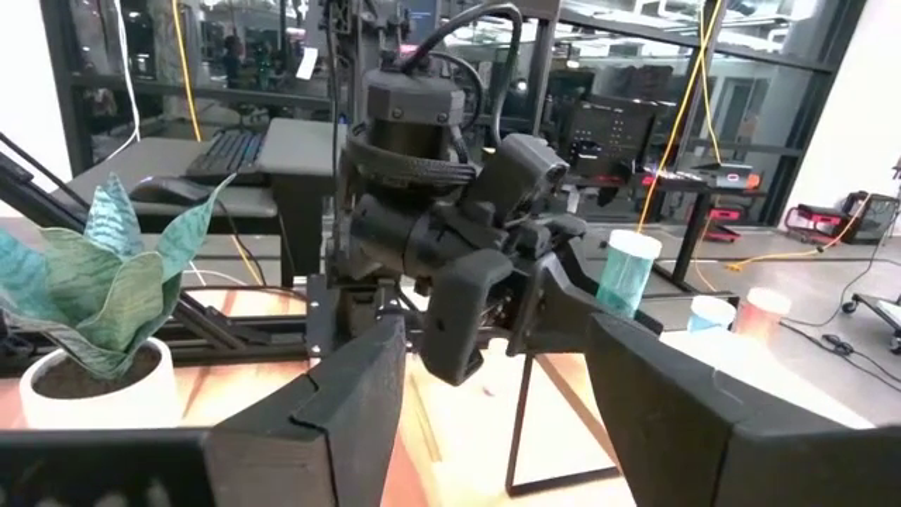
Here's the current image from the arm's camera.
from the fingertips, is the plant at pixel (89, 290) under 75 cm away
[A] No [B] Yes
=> [B] Yes
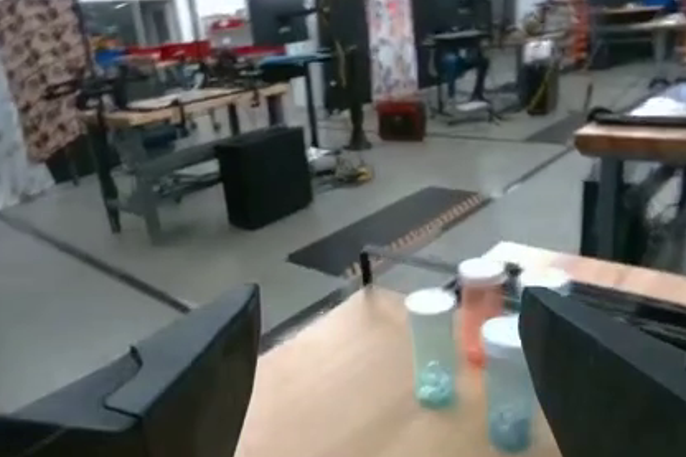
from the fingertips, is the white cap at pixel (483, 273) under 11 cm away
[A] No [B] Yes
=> [A] No
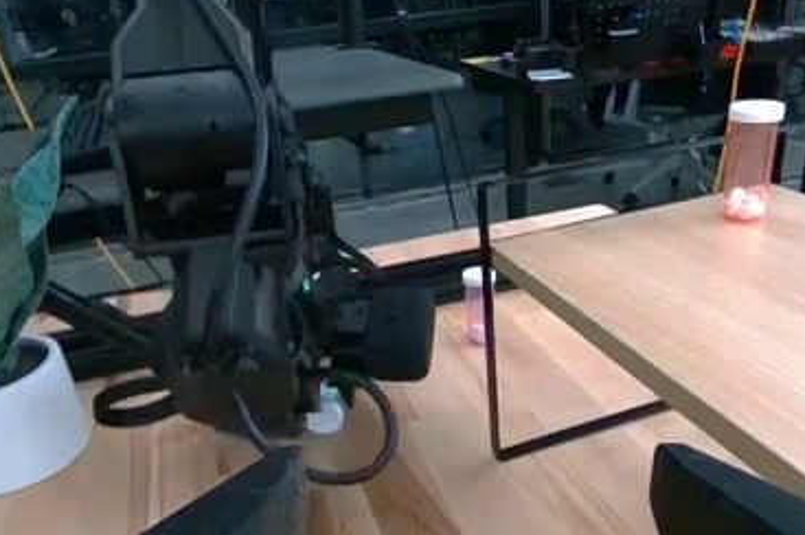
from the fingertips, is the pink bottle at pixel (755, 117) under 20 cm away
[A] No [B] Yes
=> [A] No
